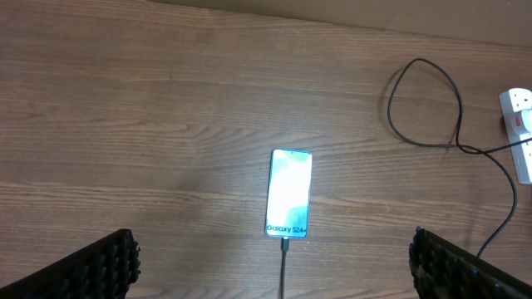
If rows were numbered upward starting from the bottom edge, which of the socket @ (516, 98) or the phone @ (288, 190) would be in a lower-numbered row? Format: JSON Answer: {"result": "the phone"}
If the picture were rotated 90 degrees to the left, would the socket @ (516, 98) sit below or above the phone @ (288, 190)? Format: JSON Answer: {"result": "above"}
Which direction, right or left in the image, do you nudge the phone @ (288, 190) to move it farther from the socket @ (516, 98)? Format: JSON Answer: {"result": "left"}
